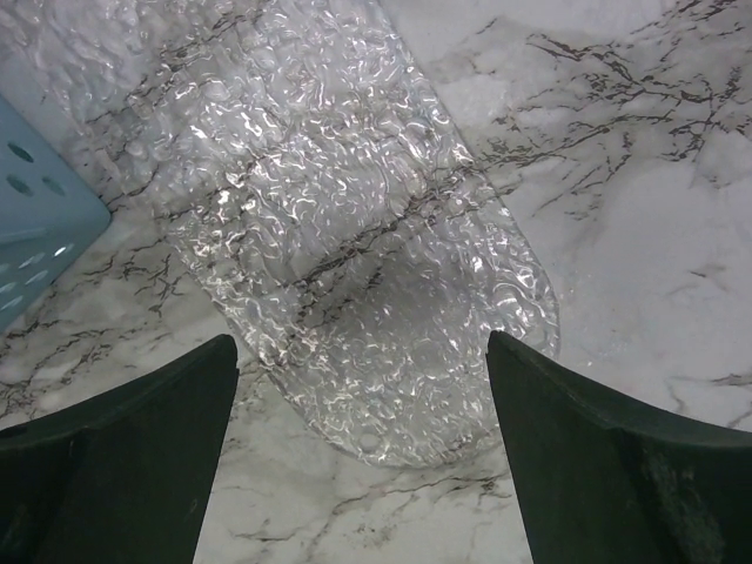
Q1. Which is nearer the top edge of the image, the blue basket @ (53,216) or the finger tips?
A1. The blue basket @ (53,216).

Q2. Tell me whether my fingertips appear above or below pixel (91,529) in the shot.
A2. Above.

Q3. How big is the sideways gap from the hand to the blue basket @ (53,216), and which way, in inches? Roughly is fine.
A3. 4 inches to the left.

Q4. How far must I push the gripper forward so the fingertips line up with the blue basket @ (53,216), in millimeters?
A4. 29 millimeters.

